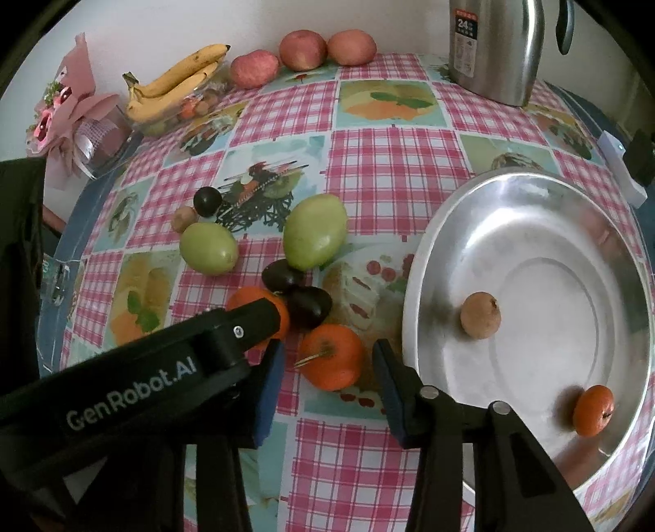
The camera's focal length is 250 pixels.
Query: How much greater is the camera distance to the spot at (443, 349) than to the spot at (398, 383)?
Result: 5.0 cm
Query: Quick one: the spot at (459, 237) or the spot at (321, 87), which is farther out from the camera?
Result: the spot at (321, 87)
Query: What is the depth separation between the spot at (513, 358) and the spot at (223, 290), the farther of the two?
Result: 6.0 cm
Query: Distance between the spot at (443, 349) and the spot at (398, 383) please
Result: 6.5 cm
